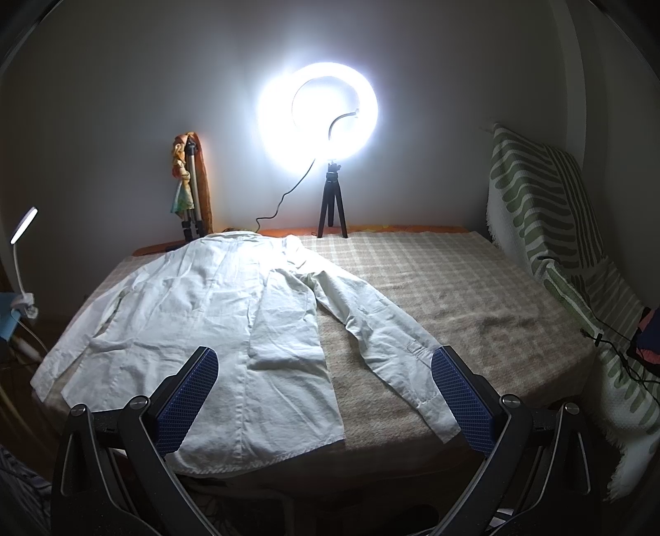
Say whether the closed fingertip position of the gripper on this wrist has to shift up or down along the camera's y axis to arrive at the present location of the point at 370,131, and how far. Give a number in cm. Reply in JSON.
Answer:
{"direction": "up", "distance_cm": 38.0}

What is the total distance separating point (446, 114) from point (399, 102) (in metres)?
0.163

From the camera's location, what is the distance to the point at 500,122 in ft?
1.975

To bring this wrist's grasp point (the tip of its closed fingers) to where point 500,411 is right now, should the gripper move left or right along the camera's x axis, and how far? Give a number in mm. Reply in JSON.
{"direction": "right", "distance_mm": 55}

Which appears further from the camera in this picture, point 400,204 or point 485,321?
point 400,204

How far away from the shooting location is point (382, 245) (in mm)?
652

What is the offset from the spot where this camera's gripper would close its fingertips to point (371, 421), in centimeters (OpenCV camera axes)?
(5.1, 13.3, 11.8)

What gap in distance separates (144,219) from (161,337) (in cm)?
54.9

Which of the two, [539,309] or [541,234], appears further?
[541,234]

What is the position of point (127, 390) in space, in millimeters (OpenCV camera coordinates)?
(-290, 174, 254)

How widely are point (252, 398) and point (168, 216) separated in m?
0.682

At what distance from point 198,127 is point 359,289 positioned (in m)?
0.625

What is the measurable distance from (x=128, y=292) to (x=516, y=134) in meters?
1.246

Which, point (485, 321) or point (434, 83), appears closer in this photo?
point (485, 321)

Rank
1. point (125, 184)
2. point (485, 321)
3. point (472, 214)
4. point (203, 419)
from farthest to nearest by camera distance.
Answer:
point (472, 214) → point (125, 184) → point (485, 321) → point (203, 419)

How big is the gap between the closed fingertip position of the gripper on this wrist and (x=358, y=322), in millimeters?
231

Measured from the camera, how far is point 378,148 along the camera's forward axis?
2.147ft

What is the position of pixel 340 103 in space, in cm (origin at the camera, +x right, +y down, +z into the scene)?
(3.8, -44.2, 55.7)

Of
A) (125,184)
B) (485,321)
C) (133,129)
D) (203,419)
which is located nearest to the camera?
(203,419)

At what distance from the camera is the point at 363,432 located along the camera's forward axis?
23.5cm

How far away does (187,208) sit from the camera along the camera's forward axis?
63.2cm

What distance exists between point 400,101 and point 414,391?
2.338 ft

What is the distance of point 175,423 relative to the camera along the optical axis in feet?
0.213

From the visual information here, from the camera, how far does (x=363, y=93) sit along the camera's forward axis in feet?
1.603

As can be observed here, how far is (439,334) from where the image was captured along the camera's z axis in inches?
14.35

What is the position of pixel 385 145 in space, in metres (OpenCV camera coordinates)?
(0.174, -0.365, 0.651)

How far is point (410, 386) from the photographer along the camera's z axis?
27.9 cm
